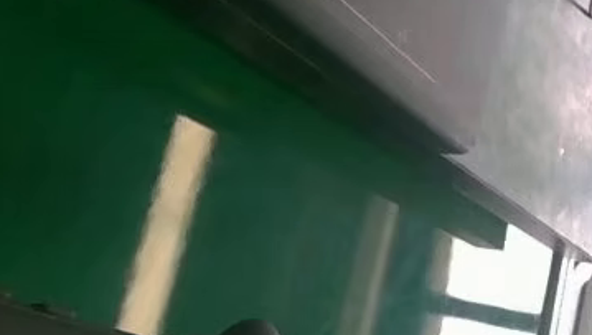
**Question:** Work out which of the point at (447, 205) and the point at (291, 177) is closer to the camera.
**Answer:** The point at (291, 177)

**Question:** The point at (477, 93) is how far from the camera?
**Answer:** 16.0 in

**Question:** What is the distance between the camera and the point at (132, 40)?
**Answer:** 12.7 in

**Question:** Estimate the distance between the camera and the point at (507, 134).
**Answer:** 20.3 in

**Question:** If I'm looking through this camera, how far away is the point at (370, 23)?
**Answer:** 13.0 in

